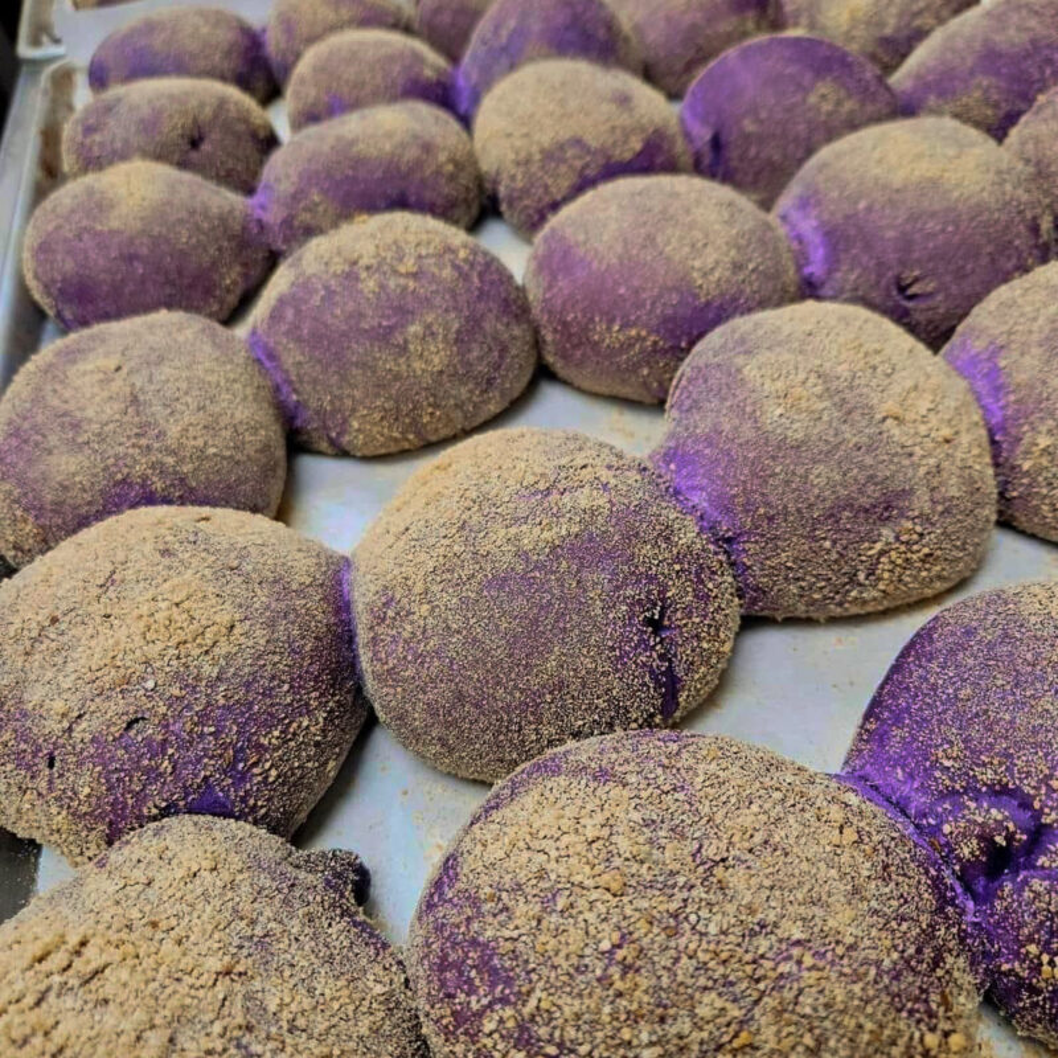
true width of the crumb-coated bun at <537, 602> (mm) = 91
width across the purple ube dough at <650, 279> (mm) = 78
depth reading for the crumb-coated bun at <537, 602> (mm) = 336
